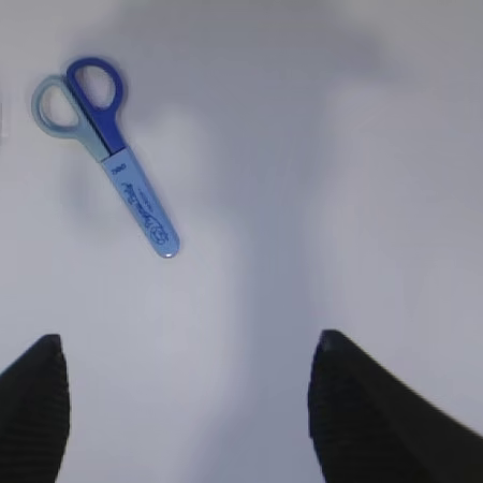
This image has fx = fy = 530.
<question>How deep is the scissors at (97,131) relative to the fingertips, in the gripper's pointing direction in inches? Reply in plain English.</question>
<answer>The along-axis distance from the fingertips to the scissors at (97,131) works out to 8 inches.</answer>
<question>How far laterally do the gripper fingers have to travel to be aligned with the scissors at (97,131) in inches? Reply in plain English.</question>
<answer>The arm's lateral step to align the jaws with the scissors at (97,131) is 2 inches to the left.</answer>
